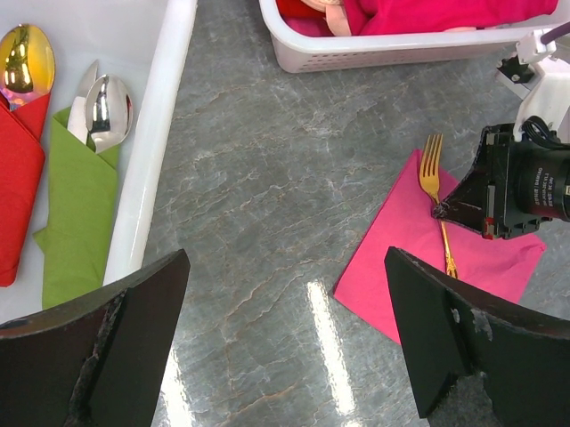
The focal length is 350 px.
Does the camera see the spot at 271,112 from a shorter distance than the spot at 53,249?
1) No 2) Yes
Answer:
1
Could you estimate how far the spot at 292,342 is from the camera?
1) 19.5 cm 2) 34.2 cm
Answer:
2
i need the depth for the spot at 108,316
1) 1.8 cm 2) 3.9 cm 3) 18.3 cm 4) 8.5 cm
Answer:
4
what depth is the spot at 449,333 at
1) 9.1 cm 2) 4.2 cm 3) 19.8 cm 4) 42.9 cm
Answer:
1
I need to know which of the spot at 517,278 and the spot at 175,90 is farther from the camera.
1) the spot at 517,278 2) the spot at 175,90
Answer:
1
